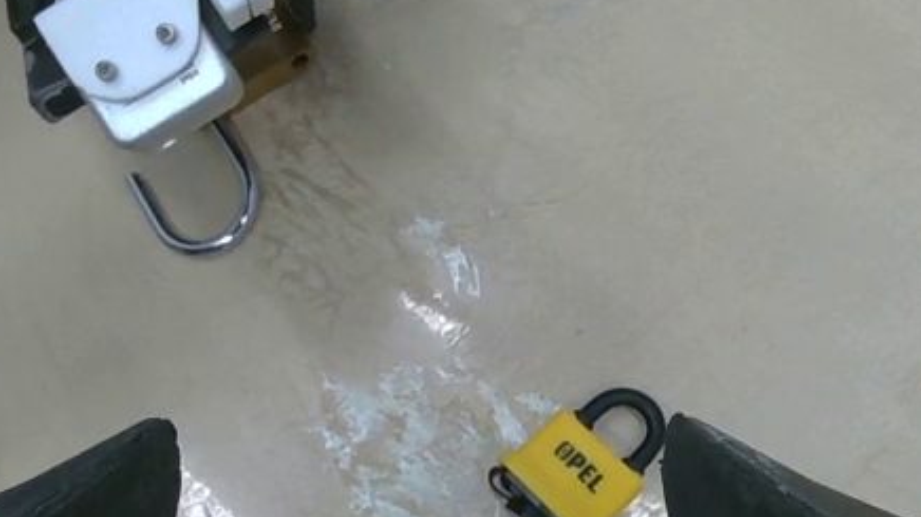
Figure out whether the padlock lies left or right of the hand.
Right
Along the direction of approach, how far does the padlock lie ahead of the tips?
Roughly 7.6 centimetres
